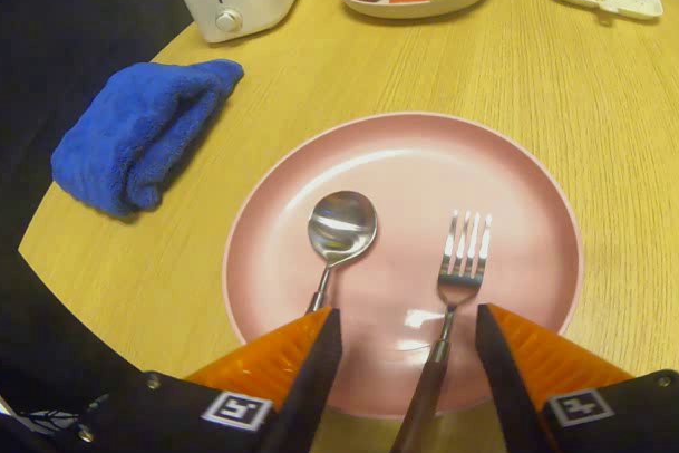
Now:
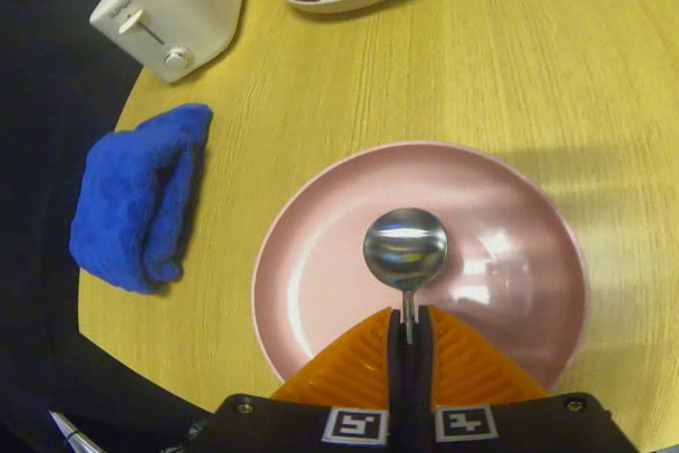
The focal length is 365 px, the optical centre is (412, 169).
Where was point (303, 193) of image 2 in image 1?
[317, 140]
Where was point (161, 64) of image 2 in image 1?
[211, 21]
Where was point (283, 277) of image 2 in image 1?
[266, 221]
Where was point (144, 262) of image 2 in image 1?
[128, 178]
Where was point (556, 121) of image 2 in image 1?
[561, 133]
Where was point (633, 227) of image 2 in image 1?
[620, 231]
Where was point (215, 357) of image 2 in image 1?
[157, 297]
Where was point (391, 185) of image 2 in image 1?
[400, 150]
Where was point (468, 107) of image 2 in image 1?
[485, 110]
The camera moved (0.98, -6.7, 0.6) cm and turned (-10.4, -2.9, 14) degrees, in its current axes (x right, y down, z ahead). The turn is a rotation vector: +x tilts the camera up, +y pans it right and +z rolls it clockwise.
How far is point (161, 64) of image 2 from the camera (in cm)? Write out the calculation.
Match in image 1: (211, 21)
Lens distortion: too large to triangulate
Estimated depth ≈ 33.5 cm
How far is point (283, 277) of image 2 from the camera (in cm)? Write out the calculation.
Match in image 1: (266, 221)
Lens distortion: too large to triangulate
Estimated depth ≈ 22.5 cm
